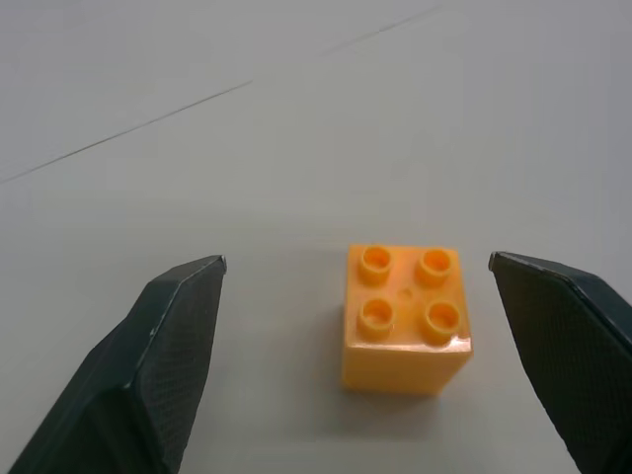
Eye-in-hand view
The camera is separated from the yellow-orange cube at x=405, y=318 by 10cm.
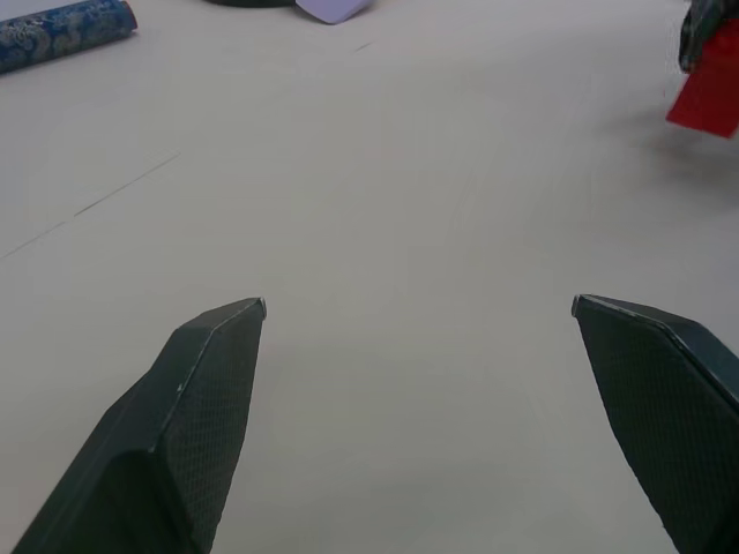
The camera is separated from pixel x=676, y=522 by 7cm.
